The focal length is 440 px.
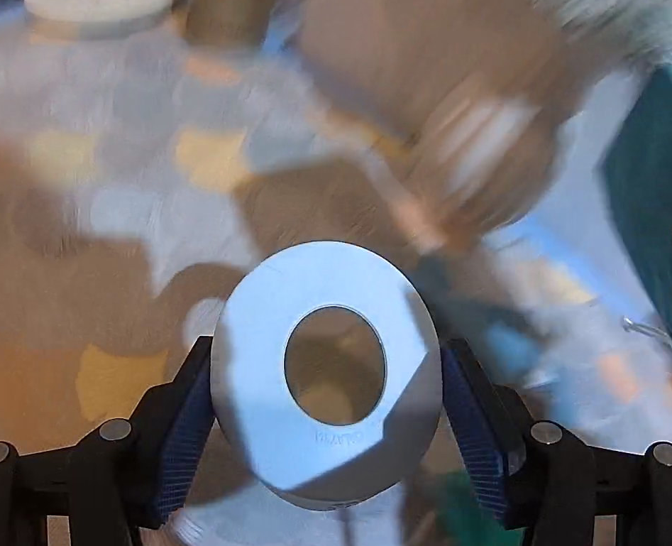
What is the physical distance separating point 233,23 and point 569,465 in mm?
327

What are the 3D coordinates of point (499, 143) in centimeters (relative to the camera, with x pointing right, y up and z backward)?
(8.8, 6.8, -21.4)

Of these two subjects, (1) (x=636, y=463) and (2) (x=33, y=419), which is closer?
(1) (x=636, y=463)

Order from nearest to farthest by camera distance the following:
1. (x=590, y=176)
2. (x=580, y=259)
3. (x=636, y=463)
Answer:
1. (x=636, y=463)
2. (x=590, y=176)
3. (x=580, y=259)

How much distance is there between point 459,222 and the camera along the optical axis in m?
0.262

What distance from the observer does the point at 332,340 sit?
0.209 metres

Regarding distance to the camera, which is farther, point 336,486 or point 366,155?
point 366,155

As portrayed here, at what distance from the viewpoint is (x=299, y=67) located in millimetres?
325

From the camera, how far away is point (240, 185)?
237 millimetres

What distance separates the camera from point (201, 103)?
26.0 cm

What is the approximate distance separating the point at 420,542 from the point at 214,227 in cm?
18.5

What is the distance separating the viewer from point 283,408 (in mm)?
101

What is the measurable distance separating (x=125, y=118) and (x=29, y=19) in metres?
0.166

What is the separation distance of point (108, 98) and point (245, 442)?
23.8cm

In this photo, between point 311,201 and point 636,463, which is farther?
point 311,201

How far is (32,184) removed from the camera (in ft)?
0.618

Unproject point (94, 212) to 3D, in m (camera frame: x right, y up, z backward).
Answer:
(-0.123, 0.028, -0.196)

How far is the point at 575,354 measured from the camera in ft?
0.864

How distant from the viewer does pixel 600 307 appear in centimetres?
30.2

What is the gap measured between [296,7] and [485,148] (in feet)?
0.712

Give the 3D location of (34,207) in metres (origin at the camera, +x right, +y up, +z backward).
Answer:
(-0.155, 0.030, -0.183)

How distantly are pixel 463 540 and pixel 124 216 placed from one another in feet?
0.763

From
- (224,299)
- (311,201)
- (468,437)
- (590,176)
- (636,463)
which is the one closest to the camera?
(636,463)
